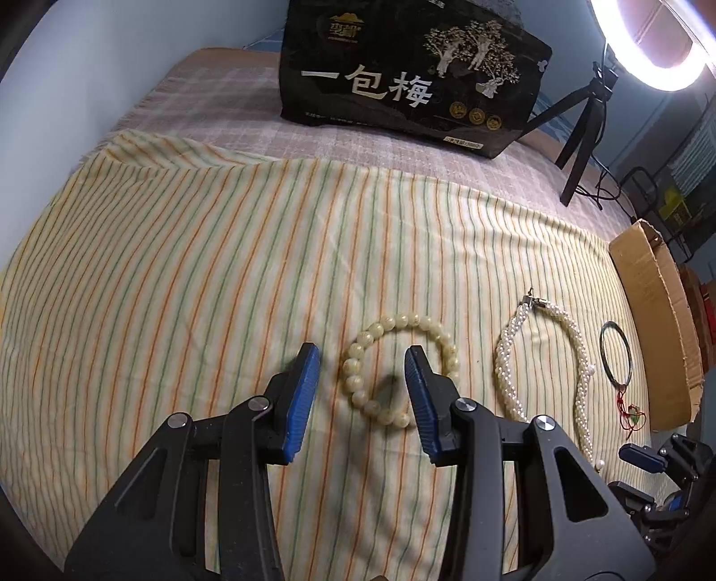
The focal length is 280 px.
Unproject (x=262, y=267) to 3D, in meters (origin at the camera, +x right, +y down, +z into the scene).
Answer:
(-0.050, -0.008, 0.137)

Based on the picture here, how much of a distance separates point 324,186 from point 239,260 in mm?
73

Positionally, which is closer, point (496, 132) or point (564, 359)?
point (564, 359)

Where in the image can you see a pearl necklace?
(544, 358)

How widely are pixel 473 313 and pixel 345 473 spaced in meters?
0.11

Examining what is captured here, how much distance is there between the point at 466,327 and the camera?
0.15 metres

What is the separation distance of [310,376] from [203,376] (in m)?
0.05

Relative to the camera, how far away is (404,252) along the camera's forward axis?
6.38 inches

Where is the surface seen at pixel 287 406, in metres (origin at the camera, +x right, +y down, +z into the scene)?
(-0.022, 0.038, 0.077)

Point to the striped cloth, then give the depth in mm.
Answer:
(179, 277), 123 mm

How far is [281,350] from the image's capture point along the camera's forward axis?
12.1 cm

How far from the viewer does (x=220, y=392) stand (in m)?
0.10

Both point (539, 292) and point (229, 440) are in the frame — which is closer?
point (229, 440)

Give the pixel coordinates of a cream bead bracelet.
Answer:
(401,371)

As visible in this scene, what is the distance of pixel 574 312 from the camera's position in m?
0.18

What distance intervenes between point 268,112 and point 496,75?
211mm

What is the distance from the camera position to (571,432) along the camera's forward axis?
0.13 meters

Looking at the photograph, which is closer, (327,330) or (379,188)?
(327,330)

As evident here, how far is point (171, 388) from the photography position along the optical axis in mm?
99

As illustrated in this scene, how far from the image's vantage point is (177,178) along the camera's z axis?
0.15m
